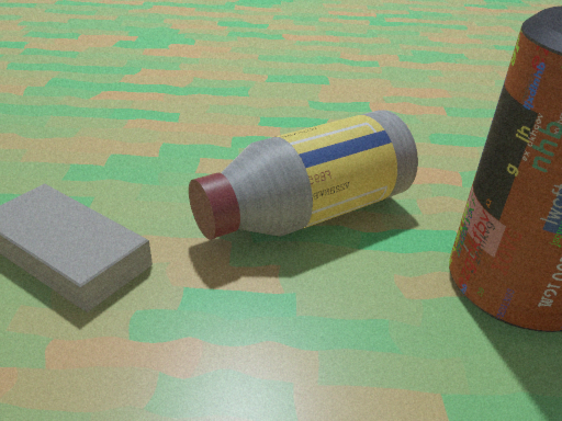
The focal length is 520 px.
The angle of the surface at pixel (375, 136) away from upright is 61°.
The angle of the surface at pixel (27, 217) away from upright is 90°.
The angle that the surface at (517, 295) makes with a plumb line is 0°.
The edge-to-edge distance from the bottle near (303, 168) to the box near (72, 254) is 3 cm.
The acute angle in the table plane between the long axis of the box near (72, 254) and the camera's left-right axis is 35°.
